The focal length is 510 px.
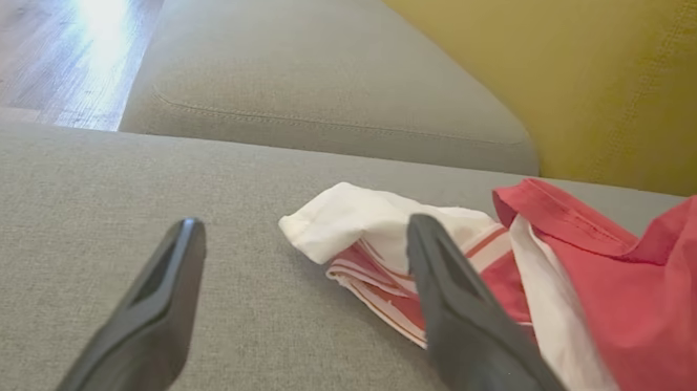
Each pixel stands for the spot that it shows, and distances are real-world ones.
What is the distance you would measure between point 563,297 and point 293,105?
432mm

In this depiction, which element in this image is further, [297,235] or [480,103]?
[480,103]

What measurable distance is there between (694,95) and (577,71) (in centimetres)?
14.2

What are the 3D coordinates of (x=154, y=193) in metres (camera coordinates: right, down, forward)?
(-0.131, -0.001, 0.337)

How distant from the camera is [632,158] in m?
0.703

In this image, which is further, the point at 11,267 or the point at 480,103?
the point at 480,103

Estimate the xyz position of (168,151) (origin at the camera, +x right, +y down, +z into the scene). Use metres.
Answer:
(-0.147, -0.036, 0.407)

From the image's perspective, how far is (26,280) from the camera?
24.7 cm

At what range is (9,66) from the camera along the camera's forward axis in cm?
131.1

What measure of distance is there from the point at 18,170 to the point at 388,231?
0.258 meters

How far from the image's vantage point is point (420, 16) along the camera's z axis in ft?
4.138

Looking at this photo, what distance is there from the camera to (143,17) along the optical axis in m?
1.969

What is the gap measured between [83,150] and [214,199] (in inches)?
4.78

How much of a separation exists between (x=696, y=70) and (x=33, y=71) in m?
1.464

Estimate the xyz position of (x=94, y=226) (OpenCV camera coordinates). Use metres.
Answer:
(-0.151, 0.019, 0.294)

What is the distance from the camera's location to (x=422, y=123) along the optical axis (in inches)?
26.58

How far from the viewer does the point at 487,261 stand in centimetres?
29.7

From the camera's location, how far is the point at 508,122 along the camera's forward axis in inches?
30.04

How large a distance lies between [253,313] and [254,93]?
0.405m

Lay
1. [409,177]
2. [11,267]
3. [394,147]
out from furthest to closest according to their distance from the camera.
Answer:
[394,147], [409,177], [11,267]

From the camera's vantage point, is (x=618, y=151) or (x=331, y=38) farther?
(x=331, y=38)

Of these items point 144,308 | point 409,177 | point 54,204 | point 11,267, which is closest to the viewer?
point 144,308

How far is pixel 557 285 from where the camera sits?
26.9cm
